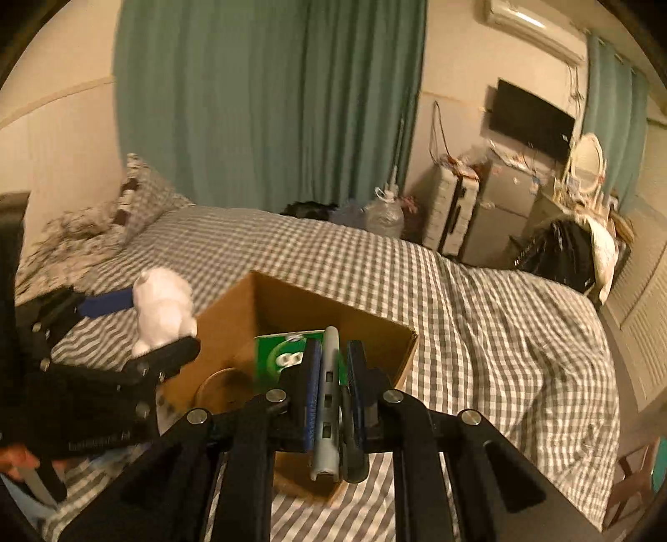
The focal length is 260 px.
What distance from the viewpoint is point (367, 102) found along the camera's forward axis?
1.649 meters

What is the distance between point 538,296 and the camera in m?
0.426

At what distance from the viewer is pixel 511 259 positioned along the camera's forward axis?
117.8 cm

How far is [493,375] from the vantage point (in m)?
0.304

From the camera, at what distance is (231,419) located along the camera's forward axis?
6.9 cm

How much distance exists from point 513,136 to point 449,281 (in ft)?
5.854

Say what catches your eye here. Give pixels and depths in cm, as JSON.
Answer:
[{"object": "box", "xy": [300, 300], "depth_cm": 30.6}]

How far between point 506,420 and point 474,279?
0.306 m

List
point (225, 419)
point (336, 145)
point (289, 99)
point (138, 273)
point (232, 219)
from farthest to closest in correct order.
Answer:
point (336, 145)
point (289, 99)
point (232, 219)
point (138, 273)
point (225, 419)

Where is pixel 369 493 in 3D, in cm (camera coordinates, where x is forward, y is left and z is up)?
(21.0, -4.1, -23.6)

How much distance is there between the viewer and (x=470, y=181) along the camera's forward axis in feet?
4.506

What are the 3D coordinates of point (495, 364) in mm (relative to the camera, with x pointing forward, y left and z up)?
(324, -251, -131)

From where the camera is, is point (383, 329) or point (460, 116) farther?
point (460, 116)

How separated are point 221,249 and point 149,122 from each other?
2.389 feet

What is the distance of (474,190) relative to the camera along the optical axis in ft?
4.582

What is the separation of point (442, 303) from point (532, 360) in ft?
0.642

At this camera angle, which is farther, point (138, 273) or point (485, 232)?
point (485, 232)

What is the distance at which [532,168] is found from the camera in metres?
1.435
